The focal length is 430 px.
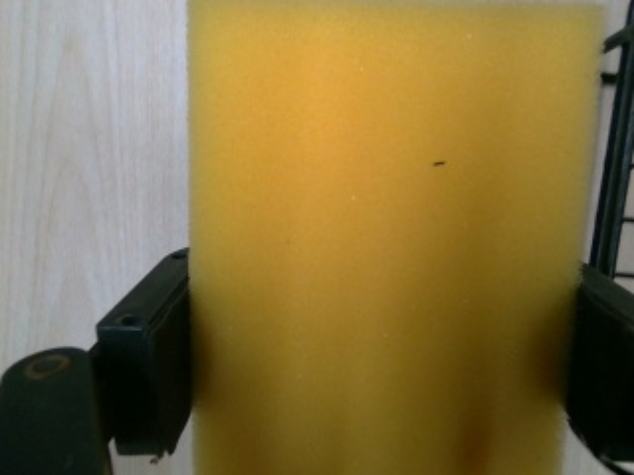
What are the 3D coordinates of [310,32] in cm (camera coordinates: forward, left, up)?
(6.1, 0.1, 2.9)

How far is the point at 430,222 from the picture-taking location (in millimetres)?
66

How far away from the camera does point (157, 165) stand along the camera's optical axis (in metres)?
0.163

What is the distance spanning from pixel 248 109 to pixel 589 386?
75 millimetres

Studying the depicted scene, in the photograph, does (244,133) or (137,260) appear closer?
(244,133)

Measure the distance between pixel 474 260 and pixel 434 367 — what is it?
0.019 metres

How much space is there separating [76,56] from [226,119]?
0.128m

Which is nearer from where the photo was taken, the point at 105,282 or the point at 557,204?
the point at 557,204

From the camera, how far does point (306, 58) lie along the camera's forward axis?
0.061 meters

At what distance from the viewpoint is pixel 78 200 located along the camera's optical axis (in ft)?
0.537

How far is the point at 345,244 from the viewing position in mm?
67

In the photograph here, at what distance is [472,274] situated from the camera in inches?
2.66

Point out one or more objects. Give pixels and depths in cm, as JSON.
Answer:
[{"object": "sponge", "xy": [391, 198], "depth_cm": 6.5}]

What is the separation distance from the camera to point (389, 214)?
0.066 m

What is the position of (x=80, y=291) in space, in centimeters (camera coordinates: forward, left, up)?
(16.7, 9.1, -2.1)

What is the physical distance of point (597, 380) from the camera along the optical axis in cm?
7.3
